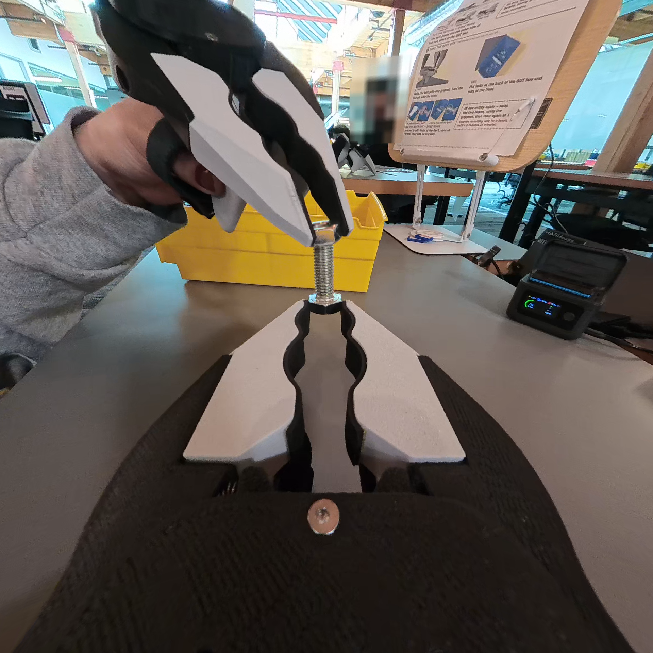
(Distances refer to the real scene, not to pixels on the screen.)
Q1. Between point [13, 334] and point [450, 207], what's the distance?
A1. Best guess: 4.42 m.

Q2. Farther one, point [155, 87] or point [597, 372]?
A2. Point [597, 372], by depth.

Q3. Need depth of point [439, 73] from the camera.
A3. Point [439, 73] sits about 0.54 m away.

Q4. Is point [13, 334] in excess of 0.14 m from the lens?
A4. yes

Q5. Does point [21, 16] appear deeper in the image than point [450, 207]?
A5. yes

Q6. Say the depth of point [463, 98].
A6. Estimated at 0.51 m.

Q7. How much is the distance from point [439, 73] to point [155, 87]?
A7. About 0.66 m apart.

